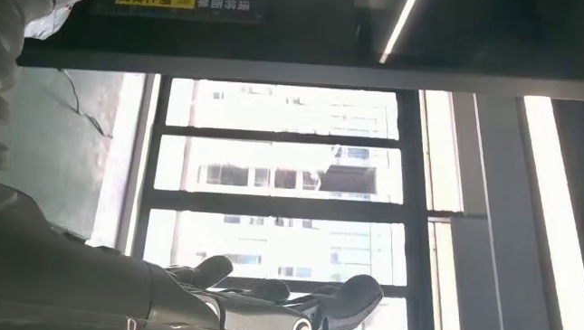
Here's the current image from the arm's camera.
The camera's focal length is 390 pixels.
Q1. Is it more than 1 metre from the camera to point x=476, y=257?
A1. Yep

Q2. Distance from camera to point x=467, y=293: does it exceed 6 metres?
A2. Nope

Q3. the depth at point x=455, y=252, in metres?
A3. About 2.78 metres

Q4. If I'm looking through this camera, how far away is point x=91, y=29, in metres?
A4. About 0.44 metres

Q5. Tell me the depth offset from point x=238, y=7 to point x=397, y=300. Answer in metres.
A5. About 2.25 metres

